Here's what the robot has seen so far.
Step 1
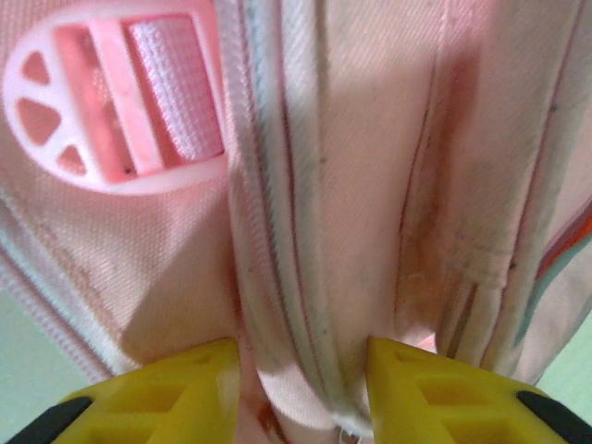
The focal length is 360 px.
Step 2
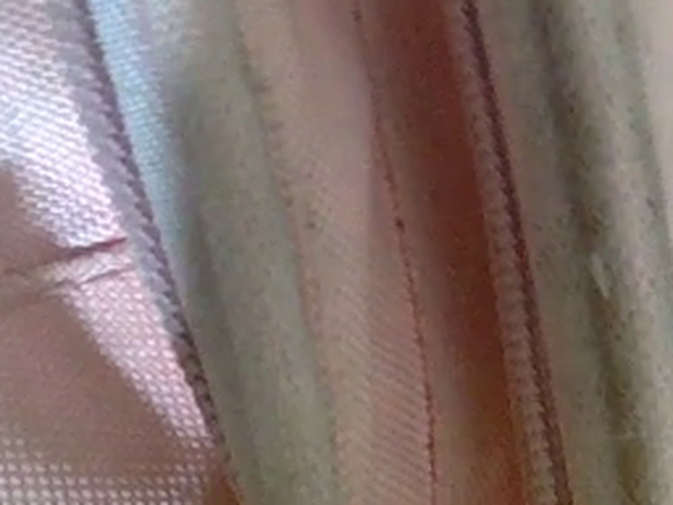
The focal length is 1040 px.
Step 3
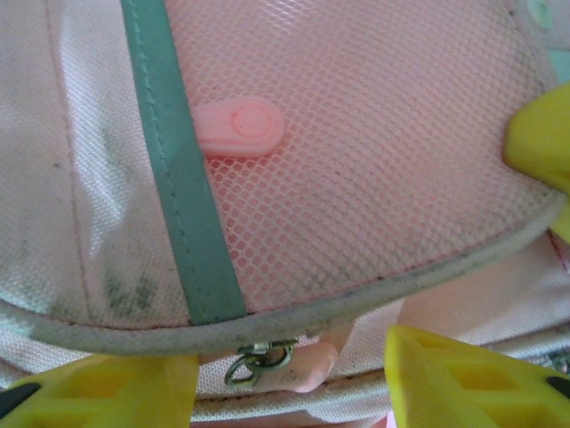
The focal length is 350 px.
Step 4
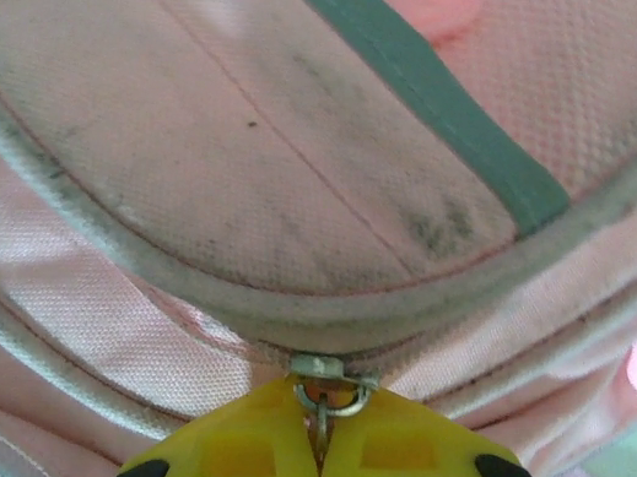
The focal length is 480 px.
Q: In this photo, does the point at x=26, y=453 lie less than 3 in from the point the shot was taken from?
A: nope
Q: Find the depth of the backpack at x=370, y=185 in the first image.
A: roughly 3 in
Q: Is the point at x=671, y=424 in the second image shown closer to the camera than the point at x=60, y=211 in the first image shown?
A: nope
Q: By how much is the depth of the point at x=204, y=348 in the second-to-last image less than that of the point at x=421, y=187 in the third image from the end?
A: 1 in
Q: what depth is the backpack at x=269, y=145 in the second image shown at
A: roughly 3 in
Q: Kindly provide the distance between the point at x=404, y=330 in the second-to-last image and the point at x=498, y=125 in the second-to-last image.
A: roughly 2 in
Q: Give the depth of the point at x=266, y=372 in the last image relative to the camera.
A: roughly 4 in
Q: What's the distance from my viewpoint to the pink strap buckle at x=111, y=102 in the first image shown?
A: roughly 2 in
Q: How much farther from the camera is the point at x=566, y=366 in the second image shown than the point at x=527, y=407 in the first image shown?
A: 1 in
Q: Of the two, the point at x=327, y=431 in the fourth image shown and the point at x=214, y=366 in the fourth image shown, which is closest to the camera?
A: the point at x=327, y=431 in the fourth image shown
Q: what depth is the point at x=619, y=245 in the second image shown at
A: roughly 3 in
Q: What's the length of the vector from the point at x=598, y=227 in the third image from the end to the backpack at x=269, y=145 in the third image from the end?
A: roughly 1 in
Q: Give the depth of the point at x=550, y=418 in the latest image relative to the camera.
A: roughly 5 in
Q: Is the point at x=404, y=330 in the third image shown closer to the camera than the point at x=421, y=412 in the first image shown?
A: nope
